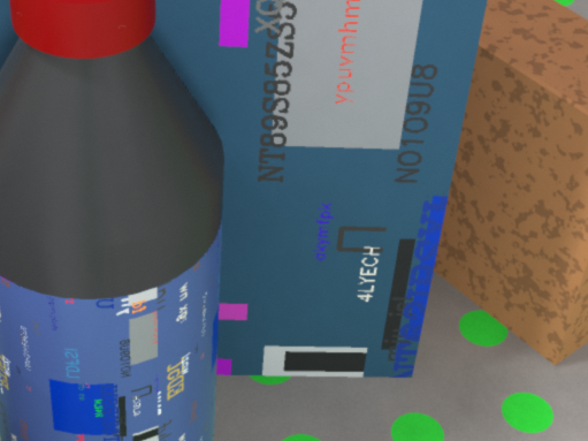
> For this image, determine the depth of the spot at (x=52, y=388). I need it in centimetres.
~30.9 cm.
> the depth at the box at pixel (x=559, y=169)? I need it in centimetres.
~37.6 cm.
> Which is closer to where the photo was taken from, the spot at (x=135, y=179) or the spot at (x=494, y=40)?
The spot at (x=135, y=179).
> Which is farther from the spot the photo was taken from, the bottle at pixel (x=94, y=249) or the spot at (x=452, y=53)?
The spot at (x=452, y=53).
> Tell me the distance from the viewpoint to the spot at (x=230, y=32). I need it in centimetres.
~31.7 cm.
> How much distance separates the camera from the spot at (x=287, y=291)? I need it in centimetres.
~37.8 cm.
